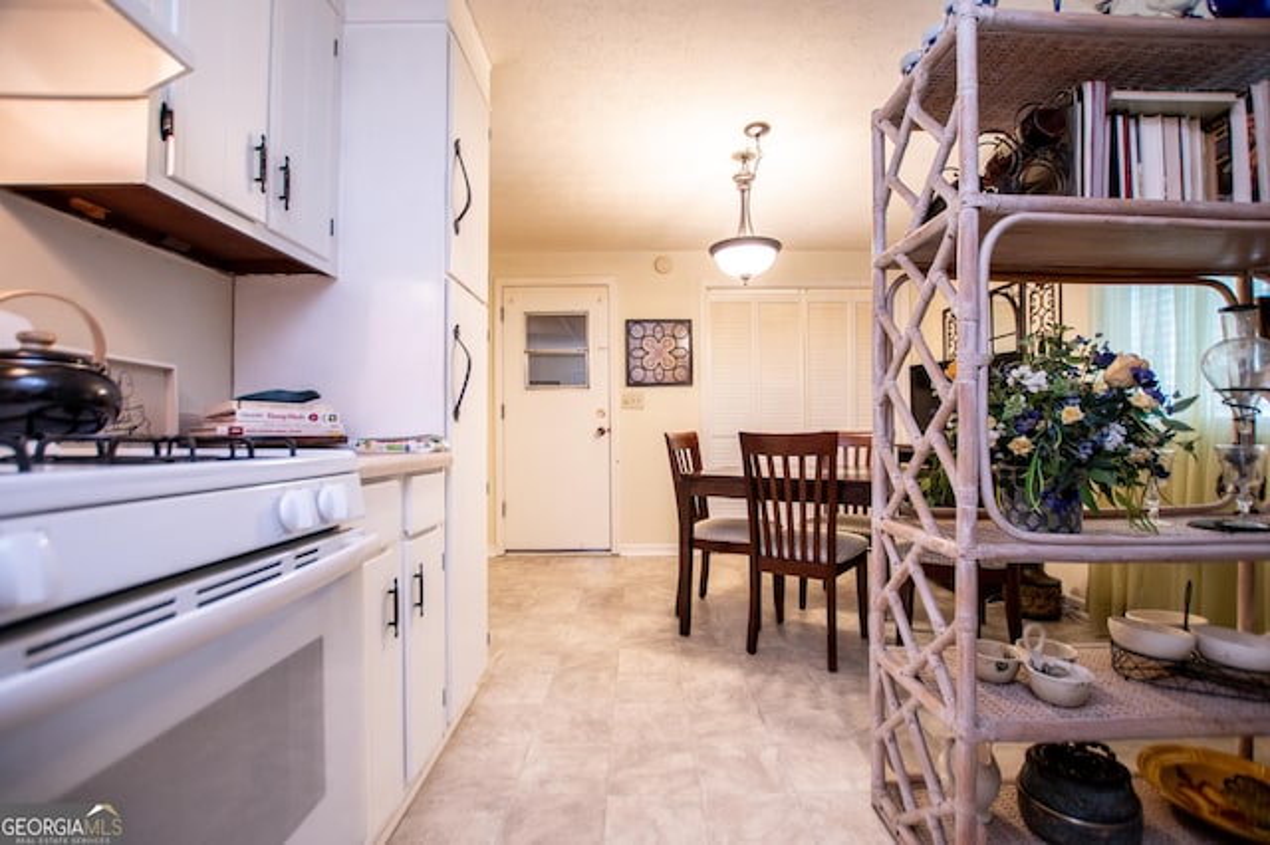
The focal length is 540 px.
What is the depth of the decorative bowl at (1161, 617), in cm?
135.5
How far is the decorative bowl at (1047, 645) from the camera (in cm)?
125.1
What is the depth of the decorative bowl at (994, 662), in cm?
119.8
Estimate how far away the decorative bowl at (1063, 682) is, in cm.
110.1
